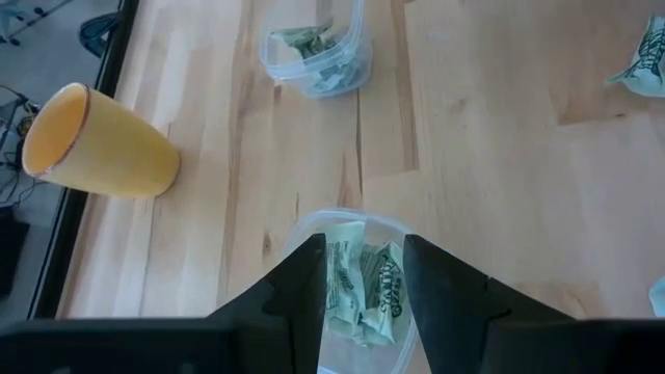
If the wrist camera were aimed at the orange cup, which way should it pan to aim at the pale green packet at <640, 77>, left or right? right
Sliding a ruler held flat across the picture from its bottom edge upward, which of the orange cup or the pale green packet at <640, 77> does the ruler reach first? the orange cup
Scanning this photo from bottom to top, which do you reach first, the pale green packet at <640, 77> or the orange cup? the orange cup
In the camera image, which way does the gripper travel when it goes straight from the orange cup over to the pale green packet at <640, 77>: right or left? right
